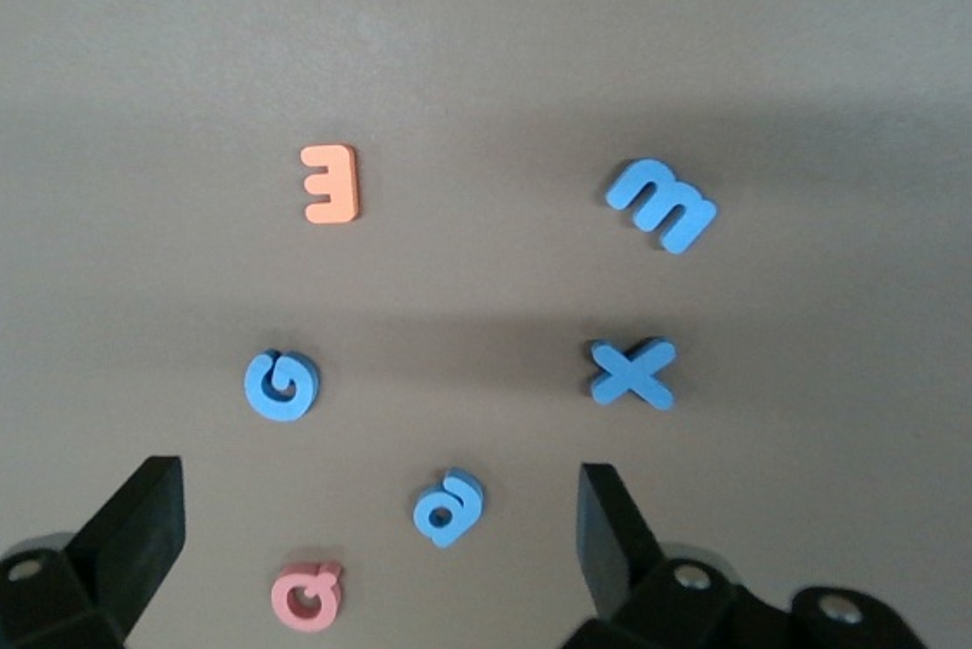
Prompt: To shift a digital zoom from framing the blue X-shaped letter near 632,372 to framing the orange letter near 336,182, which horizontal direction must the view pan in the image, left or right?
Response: left

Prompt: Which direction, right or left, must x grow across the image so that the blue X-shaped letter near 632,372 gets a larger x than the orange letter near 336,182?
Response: right

